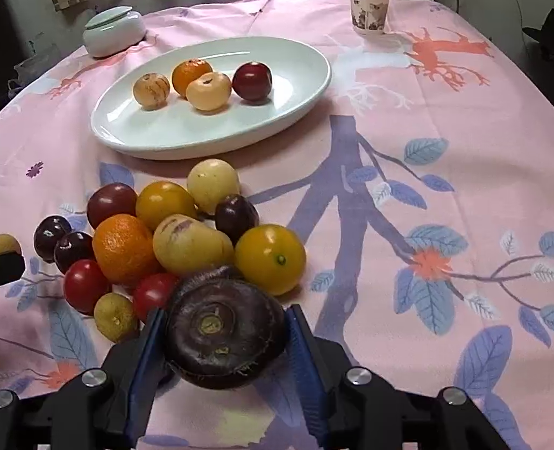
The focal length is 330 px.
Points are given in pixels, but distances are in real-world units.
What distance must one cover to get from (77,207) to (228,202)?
151 mm

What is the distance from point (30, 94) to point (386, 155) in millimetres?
637

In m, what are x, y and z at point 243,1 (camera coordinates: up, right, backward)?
(0.533, -0.059, -0.658)

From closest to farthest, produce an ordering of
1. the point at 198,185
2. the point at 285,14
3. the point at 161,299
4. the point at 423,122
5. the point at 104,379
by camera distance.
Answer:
the point at 104,379 → the point at 161,299 → the point at 198,185 → the point at 423,122 → the point at 285,14

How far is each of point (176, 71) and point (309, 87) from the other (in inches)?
5.67

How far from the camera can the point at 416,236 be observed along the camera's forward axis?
200 mm

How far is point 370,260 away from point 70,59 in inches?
29.55

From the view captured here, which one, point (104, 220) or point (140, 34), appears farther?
point (140, 34)

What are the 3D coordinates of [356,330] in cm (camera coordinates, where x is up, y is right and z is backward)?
(-5.4, 4.2, -16.3)

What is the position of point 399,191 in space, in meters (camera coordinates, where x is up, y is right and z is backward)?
(0.024, 0.090, -0.229)

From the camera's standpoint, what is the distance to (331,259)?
0.644 feet

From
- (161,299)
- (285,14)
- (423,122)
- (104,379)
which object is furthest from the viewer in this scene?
(285,14)

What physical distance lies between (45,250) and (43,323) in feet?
0.188

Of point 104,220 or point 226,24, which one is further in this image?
point 226,24

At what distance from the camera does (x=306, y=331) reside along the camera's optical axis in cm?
9.9

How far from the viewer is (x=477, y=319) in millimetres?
153

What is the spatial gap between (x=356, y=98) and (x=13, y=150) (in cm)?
44.4

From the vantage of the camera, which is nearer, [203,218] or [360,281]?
[360,281]

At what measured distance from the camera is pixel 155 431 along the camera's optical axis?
13.0 cm

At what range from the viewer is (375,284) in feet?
0.592

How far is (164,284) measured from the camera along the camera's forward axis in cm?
16.5

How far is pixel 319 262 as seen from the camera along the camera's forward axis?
19.5 cm

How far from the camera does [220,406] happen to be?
0.142m
